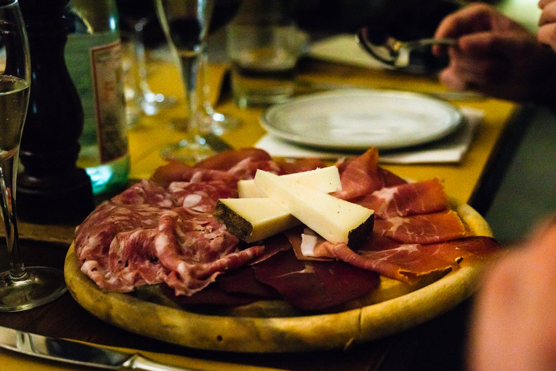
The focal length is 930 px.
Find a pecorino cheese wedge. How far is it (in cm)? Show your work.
Position in the image: (320, 210)
Edges: (255, 178), (370, 234)
Apparent size = √((370 − 255)² + (234 − 178)²) = 128 px
Real size ≈ 9.3 cm
Depth = focal length × real size / apparent size = 930 × 9.3 / 128 = 67.6 cm
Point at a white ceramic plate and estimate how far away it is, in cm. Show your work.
Position in the image: (362, 119)
Edges: (260, 120), (462, 119)
Apparent size = √((462 − 260)² + (120 − 119)²) = 202 px
Real size ≈ 23.6 cm
Depth = focal length × real size / apparent size = 930 × 23.6 / 202 = 108.7 cm
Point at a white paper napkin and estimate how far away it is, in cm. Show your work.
Position in the image: (404, 155)
Edges: (256, 147), (471, 140)
Apparent size = √((471 − 256)² + (147 − 140)²) = 215 px
Real size ≈ 23.0 cm
Depth = focal length × real size / apparent size = 930 × 23.0 / 215 = 99.5 cm
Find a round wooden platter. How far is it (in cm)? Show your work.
Position in the image: (281, 326)
Edges: (91, 312), (475, 289)
Apparent size = √((475 − 91)² + (312 − 289)²) = 385 px
Real size ≈ 25.7 cm
Depth = focal length × real size / apparent size = 930 × 25.7 / 385 = 62.1 cm
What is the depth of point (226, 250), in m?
0.673
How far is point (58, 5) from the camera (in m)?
0.755
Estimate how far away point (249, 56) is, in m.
1.218
